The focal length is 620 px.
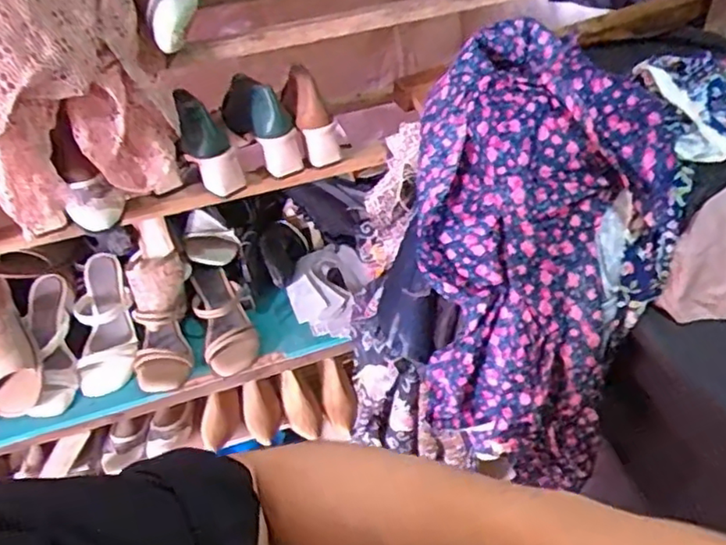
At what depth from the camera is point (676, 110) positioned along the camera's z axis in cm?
71.0

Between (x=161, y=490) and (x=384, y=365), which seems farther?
(x=384, y=365)

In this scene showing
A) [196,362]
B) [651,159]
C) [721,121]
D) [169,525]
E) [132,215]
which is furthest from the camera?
[196,362]

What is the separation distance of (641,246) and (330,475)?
45.8cm

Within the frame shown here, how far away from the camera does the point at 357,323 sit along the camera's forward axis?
1.00m

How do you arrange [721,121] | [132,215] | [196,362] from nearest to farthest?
[721,121]
[132,215]
[196,362]

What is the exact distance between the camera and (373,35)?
1.40 meters

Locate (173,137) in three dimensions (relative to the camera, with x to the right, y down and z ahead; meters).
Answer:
(-0.253, -0.181, 0.834)

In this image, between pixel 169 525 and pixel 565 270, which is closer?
pixel 169 525

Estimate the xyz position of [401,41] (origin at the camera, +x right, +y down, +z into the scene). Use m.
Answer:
(0.089, -0.531, 1.436)

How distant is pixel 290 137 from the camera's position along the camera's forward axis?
902 mm

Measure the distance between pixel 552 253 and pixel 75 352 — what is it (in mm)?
766

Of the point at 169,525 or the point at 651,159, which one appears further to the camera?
the point at 651,159

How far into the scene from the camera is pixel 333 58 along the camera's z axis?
1440mm

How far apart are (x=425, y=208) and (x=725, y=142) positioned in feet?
1.08

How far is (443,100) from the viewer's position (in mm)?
744

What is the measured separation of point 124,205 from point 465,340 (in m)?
0.50

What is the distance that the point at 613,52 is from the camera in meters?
1.10

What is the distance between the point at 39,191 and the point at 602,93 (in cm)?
64.1

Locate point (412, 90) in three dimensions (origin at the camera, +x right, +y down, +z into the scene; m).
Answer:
(0.083, -0.303, 1.039)

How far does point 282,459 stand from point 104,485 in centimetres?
9.6

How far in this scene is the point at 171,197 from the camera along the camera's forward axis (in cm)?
91.2

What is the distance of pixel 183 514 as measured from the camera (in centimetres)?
32.0
